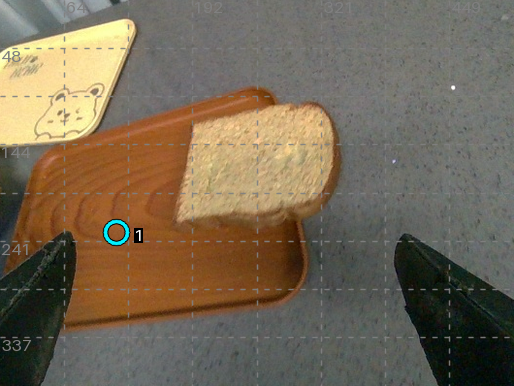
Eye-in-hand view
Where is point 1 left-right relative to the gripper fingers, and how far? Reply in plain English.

Compared with the fingertips, point 1 sits off to the side by 9.5 cm to the left.

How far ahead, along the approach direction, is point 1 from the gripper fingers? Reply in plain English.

For the fingertips to be even with point 1, the arm must advance 21.7 cm.

